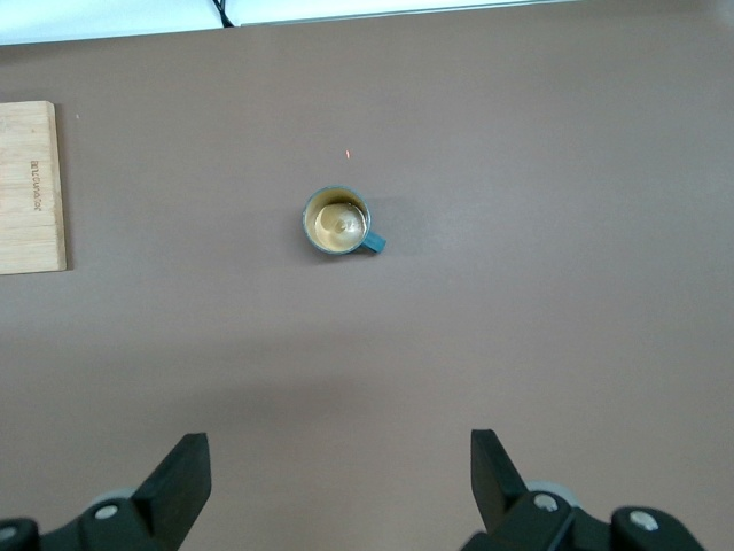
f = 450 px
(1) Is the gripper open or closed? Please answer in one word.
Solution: Open
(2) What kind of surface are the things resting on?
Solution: They are resting on a plain, smooth, greyish-brown surface.
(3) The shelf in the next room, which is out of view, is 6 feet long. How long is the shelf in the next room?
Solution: 6 feet
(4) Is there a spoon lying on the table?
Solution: No, there is no spoon in view.
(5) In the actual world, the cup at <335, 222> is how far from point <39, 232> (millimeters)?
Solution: approx 418mm
